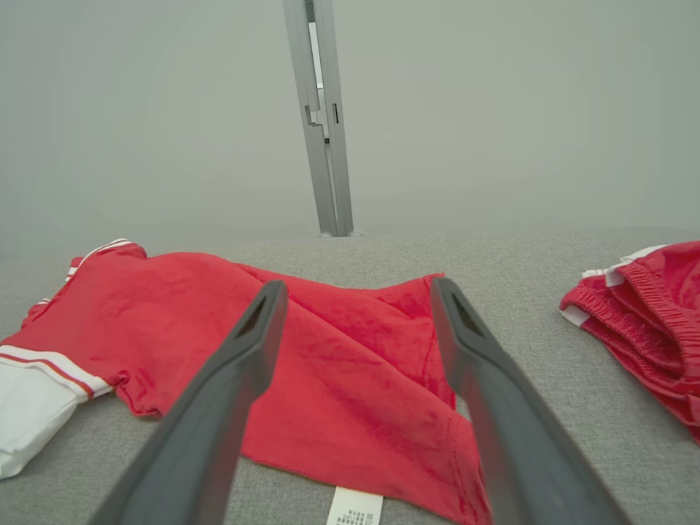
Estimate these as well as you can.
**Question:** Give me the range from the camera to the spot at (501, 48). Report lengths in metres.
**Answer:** 0.587

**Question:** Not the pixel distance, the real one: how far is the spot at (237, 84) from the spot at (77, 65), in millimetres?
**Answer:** 332

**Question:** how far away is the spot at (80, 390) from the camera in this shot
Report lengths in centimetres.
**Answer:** 23.7

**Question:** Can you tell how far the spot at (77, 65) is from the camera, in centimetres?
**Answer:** 67.9

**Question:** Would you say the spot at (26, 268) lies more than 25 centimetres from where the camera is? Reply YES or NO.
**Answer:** YES

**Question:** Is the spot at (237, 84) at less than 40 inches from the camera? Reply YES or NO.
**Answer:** YES

